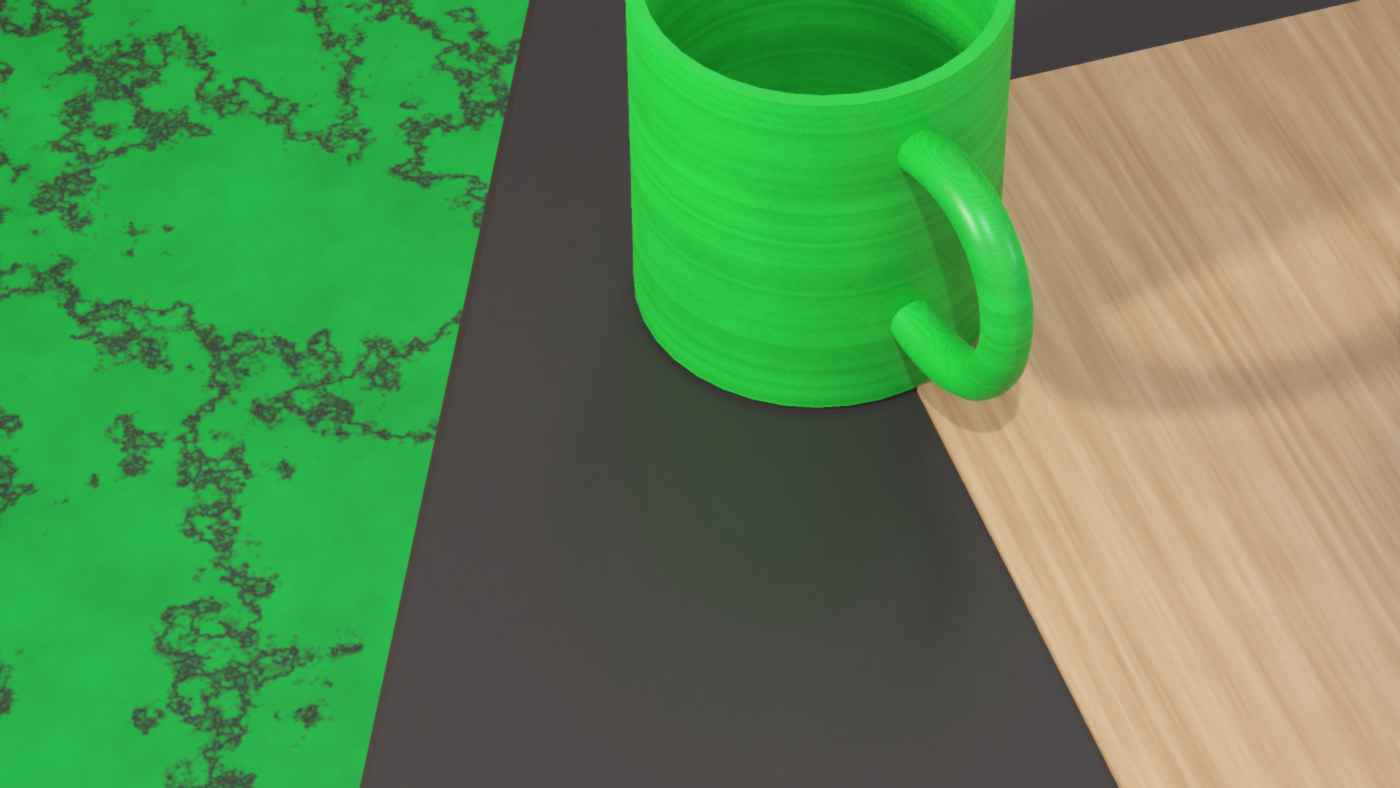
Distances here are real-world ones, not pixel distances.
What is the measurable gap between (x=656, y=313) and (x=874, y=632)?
0.087m

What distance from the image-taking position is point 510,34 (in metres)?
2.249

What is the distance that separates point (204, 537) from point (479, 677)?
4.217 ft

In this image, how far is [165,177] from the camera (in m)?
2.165

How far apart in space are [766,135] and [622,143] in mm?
111

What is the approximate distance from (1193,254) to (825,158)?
0.112 metres

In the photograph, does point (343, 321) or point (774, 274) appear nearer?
point (774, 274)

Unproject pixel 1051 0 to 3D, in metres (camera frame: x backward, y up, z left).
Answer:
(-0.840, 0.087, -0.078)

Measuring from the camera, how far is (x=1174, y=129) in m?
0.808

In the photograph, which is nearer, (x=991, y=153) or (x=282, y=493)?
(x=991, y=153)

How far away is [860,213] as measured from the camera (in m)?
0.715

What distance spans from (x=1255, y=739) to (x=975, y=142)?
12.5 cm

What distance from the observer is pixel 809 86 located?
78.6 cm

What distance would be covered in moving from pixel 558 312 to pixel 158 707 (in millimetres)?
1160

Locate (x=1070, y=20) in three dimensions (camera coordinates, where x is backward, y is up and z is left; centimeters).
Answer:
(-83.5, 8.3, -8.2)

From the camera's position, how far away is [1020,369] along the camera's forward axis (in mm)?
707

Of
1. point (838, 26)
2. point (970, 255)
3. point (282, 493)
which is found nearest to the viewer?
point (970, 255)

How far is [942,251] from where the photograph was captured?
0.733 meters

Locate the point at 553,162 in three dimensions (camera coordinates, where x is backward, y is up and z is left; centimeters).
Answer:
(-80.5, 4.9, 3.1)

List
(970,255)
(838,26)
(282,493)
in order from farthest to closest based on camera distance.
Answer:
(282,493) > (838,26) > (970,255)

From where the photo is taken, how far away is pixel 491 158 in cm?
217.3

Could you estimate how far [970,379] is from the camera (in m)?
0.715
